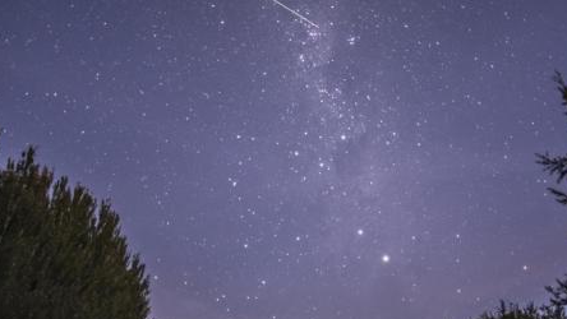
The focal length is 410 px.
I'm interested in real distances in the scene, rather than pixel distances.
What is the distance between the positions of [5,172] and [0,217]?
2.93 meters

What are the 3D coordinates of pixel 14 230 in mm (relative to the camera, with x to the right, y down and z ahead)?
(-5232, 1377, 8629)

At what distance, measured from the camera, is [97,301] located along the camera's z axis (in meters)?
10.8

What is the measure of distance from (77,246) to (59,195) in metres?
1.69

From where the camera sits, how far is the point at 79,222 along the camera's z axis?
548 inches

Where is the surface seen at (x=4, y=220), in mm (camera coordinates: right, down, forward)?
(-4873, 1055, 7751)

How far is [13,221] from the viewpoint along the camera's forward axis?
8959mm

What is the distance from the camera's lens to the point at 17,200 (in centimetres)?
905

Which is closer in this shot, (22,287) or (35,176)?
(22,287)

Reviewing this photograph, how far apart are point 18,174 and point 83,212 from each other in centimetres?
281

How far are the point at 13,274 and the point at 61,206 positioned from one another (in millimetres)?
10267

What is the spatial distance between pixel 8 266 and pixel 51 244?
7.10m

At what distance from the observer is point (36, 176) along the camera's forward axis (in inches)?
494

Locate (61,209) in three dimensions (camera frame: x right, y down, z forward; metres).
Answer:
(-6.83, 1.55, 13.53)

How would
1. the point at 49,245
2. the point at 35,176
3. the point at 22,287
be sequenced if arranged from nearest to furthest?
the point at 22,287 → the point at 49,245 → the point at 35,176

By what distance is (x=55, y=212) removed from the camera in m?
12.7

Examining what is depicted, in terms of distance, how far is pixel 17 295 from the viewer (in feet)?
13.2

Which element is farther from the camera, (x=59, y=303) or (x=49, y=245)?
(x=49, y=245)

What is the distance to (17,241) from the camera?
5709mm

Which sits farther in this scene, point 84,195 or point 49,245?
point 84,195

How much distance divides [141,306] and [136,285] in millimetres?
809

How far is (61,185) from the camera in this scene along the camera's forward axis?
13.5m

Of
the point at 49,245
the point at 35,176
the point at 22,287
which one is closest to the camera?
the point at 22,287
